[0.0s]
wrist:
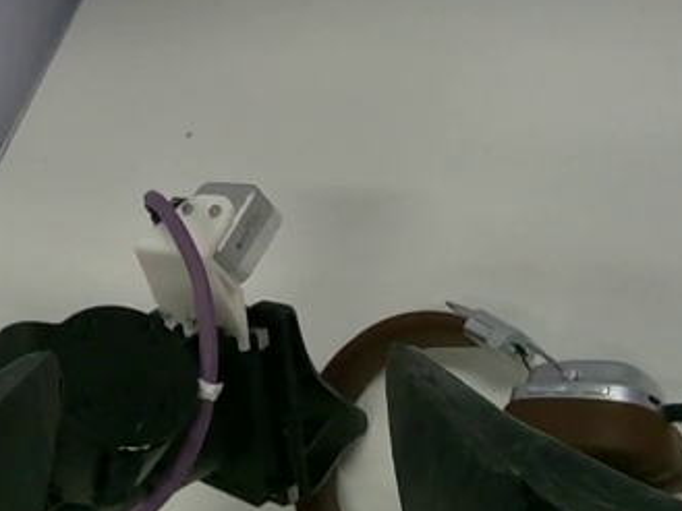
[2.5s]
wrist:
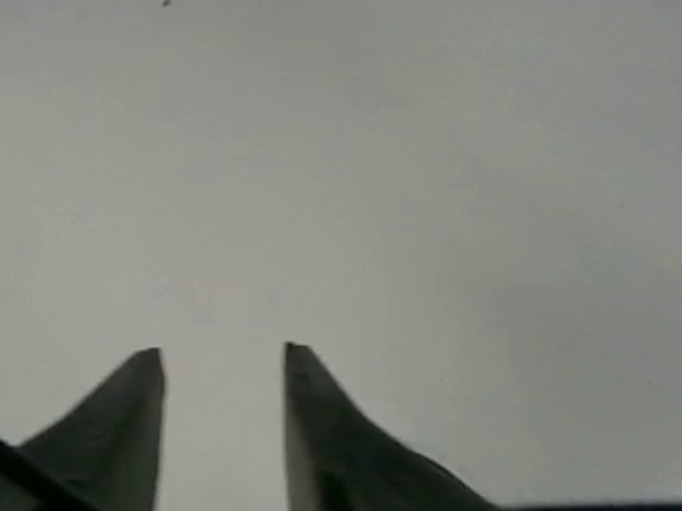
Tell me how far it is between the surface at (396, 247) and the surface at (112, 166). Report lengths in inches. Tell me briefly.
Best guess: 6.7 inches.

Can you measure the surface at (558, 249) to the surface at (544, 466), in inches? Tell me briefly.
About 3.3 inches.

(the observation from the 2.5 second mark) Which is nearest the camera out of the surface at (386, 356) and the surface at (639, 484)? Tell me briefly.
The surface at (639, 484) is closer.

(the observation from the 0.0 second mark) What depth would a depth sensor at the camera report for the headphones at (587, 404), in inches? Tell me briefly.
Approximately 13.8 inches.

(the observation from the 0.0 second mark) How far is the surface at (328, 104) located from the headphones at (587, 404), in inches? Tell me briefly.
Looks like 12.9 inches.

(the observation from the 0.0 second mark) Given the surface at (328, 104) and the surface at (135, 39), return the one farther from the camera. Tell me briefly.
Farther: the surface at (135, 39)

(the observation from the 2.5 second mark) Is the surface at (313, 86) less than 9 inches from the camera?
No

